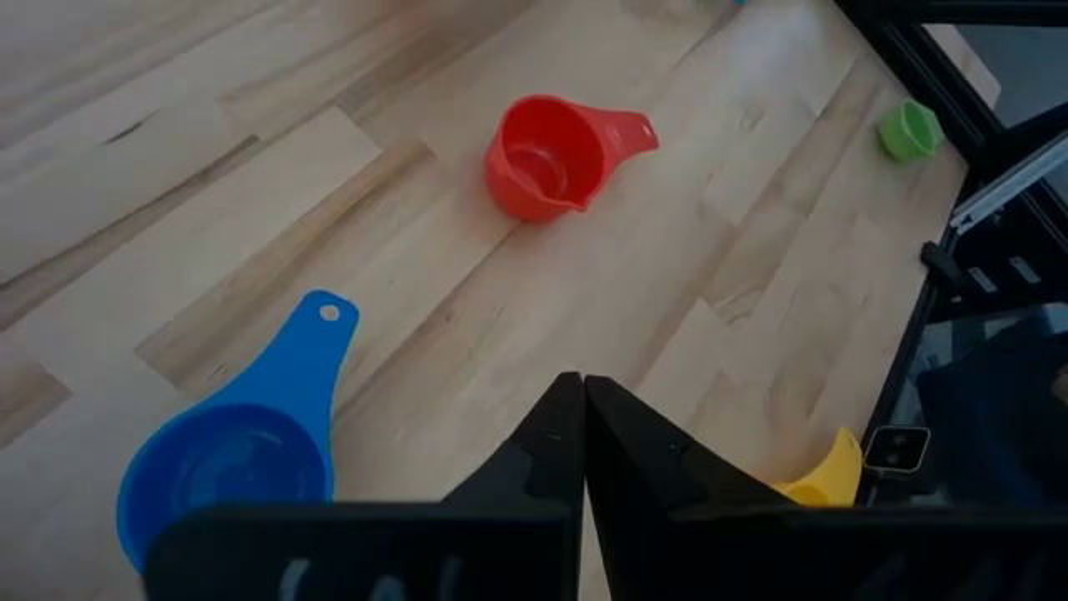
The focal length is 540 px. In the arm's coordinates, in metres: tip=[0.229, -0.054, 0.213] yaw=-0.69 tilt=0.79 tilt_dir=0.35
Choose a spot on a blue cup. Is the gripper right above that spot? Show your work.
Blue cup: pixel (226, 476)
Spot straight below the gripper: (375, 449)
Gap right in the picture ≈ -0.071 m
Gap up in the picture ≈ -0.015 m
Picture right, in the arm's axes = (cos(yaw), sin(yaw)) = (cos(-0.69), sin(-0.69)) = (0.771, -0.637)
Picture up, in the arm's axes = (-sin(yaw), cos(yaw)) = (0.637, 0.771)
Move = gap right * picture right + gap up * picture up = -0.071 * (0.771, -0.637) + (-0.015) * (0.637, 0.771) = (-0.064, 0.034) m
New position = tip + move = (0.229, -0.054) + (-0.064, 0.034) = (0.165, -0.020) m
Distance to move = sqrt((-0.064)^2 + 0.034^2) = 0.072 m
Lined up (within 0.02 m)? 0.072 >= 0.02, so no
